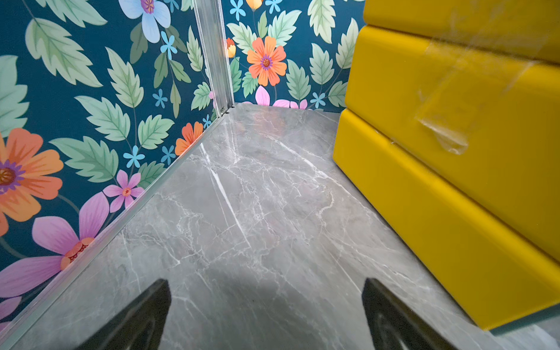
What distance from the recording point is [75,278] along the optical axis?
7.52 inches

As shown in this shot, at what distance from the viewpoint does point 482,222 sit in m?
0.137

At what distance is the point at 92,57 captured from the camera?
222 millimetres

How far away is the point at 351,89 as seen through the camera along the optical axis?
23.3 cm

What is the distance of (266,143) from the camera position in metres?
0.342

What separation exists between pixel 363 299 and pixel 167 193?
25.6 centimetres

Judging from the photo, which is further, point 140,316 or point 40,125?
point 40,125

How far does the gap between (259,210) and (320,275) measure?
0.094 metres

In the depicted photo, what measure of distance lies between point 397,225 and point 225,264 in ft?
0.578

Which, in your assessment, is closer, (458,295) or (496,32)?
(496,32)

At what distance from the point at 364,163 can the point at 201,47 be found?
36.0 centimetres

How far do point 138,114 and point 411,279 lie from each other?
1.249 feet

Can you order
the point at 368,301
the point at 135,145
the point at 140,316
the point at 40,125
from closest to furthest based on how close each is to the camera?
the point at 140,316 → the point at 368,301 → the point at 40,125 → the point at 135,145

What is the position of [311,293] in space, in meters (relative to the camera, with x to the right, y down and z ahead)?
(0.027, 0.096, 0.173)

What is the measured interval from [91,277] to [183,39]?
0.347 m

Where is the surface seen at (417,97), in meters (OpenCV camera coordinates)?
(0.106, -0.057, 0.160)

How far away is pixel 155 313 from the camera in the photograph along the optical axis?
7.9cm

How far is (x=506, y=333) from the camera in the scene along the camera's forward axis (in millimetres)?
155

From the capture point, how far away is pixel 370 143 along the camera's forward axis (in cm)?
21.9

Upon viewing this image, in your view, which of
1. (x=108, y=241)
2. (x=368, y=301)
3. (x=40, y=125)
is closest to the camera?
(x=368, y=301)

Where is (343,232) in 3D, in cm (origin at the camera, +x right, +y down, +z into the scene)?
(6.7, 5.8, 21.7)

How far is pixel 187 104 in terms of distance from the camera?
370mm

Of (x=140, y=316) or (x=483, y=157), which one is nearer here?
(x=140, y=316)
